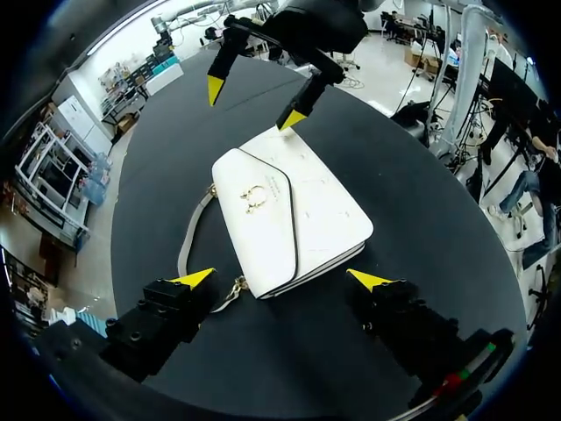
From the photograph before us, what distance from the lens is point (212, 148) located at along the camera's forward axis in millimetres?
363

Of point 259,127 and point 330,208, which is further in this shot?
point 259,127

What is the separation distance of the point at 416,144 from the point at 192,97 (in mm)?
753

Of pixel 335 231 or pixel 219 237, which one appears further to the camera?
pixel 219 237

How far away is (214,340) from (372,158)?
1.168ft

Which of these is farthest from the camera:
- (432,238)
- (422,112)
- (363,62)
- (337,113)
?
(363,62)

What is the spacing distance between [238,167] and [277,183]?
0.213 ft

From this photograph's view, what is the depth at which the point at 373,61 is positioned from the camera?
2147 mm

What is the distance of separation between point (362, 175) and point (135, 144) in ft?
2.548

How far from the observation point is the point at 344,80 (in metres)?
1.839

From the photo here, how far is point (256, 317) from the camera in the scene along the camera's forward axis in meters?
0.195

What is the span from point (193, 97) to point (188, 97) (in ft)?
0.157

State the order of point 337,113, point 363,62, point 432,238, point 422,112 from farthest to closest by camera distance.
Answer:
point 363,62, point 422,112, point 337,113, point 432,238

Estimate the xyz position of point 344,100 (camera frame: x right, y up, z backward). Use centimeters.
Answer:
(14.7, 24.9, -35.8)

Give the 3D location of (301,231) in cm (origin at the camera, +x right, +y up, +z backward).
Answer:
(2.1, -2.2, -17.6)

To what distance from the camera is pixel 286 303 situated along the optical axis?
0.198m

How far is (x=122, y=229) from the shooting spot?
1.060ft

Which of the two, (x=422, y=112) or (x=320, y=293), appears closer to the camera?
(x=320, y=293)

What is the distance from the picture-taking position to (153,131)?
1.730 ft

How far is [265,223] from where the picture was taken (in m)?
0.187

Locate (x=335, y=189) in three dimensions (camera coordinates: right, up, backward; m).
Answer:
(0.057, 0.020, -0.187)

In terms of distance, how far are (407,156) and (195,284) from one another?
0.336m

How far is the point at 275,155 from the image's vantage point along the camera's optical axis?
229mm
